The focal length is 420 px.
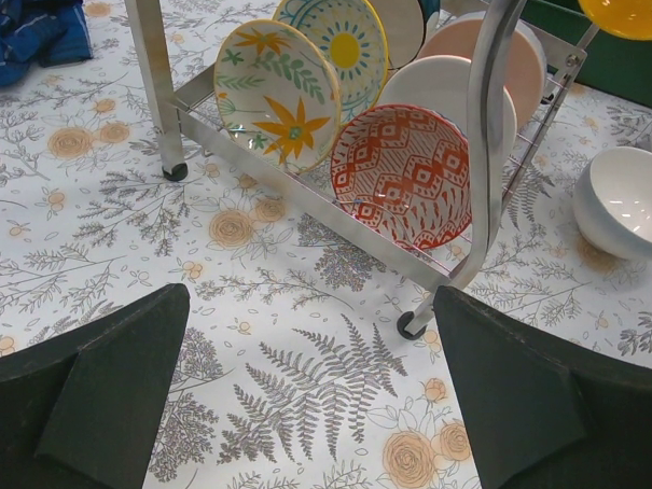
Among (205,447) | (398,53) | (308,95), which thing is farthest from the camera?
(398,53)

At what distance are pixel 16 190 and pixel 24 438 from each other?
383 mm

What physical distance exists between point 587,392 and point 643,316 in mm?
429

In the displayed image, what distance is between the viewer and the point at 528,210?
1.472 feet

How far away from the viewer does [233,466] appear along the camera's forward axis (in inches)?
11.40

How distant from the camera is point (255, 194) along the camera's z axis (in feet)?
1.321

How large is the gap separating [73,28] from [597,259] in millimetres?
598

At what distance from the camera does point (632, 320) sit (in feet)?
1.320

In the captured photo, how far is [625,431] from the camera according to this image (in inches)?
2.38

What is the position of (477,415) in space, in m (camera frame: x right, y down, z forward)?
(0.041, 0.046, 0.114)

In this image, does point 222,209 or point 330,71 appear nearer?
point 330,71

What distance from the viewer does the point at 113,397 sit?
0.312 feet

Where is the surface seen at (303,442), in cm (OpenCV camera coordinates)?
(-1.6, 14.3, 30.5)

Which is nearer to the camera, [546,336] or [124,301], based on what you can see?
[546,336]

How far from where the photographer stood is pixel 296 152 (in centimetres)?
37.2

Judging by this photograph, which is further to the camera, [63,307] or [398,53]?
[398,53]

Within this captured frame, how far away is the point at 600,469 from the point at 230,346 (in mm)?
291

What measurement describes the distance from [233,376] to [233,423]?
0.034 metres

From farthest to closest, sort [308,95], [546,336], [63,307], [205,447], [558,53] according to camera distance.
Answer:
[558,53] > [308,95] > [63,307] > [205,447] > [546,336]

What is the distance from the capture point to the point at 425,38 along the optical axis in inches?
15.84

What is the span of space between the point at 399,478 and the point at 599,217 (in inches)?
11.28

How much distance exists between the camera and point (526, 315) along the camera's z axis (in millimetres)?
387

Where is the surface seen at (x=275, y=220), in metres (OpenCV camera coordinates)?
(-0.047, -0.023, 0.392)
